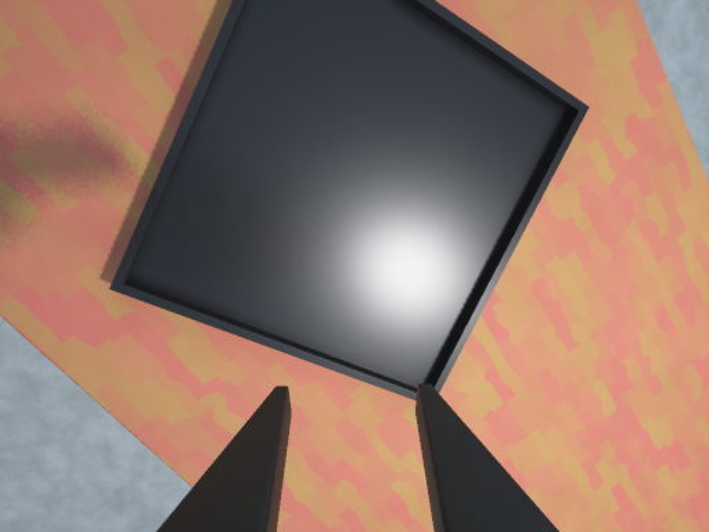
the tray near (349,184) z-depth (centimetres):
32.9
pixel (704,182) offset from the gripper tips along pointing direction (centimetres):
27.5
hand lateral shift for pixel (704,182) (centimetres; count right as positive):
31.6
